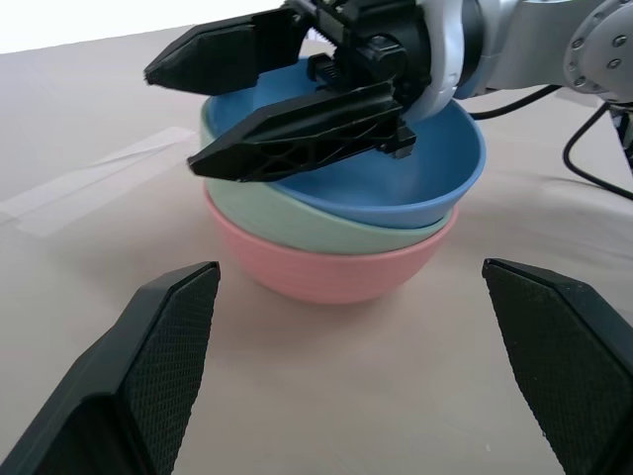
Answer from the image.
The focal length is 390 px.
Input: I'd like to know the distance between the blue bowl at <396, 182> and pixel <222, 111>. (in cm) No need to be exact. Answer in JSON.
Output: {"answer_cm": 11}
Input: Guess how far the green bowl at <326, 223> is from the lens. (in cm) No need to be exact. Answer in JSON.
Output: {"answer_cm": 16}
